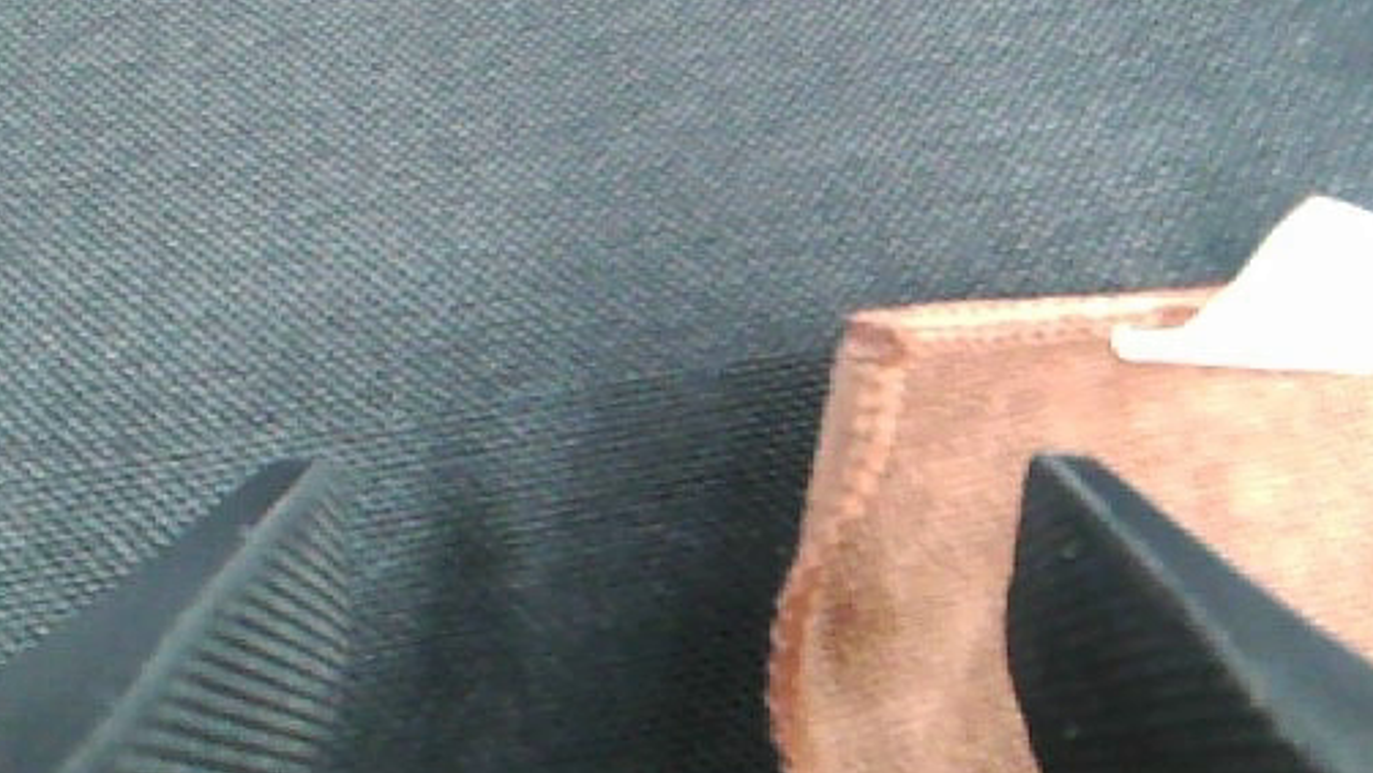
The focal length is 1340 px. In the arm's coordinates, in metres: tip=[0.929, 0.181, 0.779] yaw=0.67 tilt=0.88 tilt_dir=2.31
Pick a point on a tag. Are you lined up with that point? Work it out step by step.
Tag: at (1314, 290)
Going straight down, the gripper lands at: (698, 659)
Gap right in the picture ≈ 0.080 m
Gap up in the picture ≈ 0.043 m
Picture right, in the arm's axes = (cos(yaw), sin(yaw)) = (cos(0.67), sin(0.67)) = (0.784, 0.621)
Picture up, in the arm's axes = (-sin(yaw), cos(yaw)) = (-0.621, 0.784)
Move = gap right × picture right + gap up × picture up = 0.080 × (0.784, 0.621) + 0.043 × (-0.621, 0.784) = (0.036, 0.083) m
Goal = tip + move = (0.929, 0.181) + (0.036, 0.083) = (0.965, 0.264) m
Distance to move = √(0.036² + 0.083²) = 0.090 m
Lined up (within 0.02 m)? 0.090 ≥ 0.02, so no
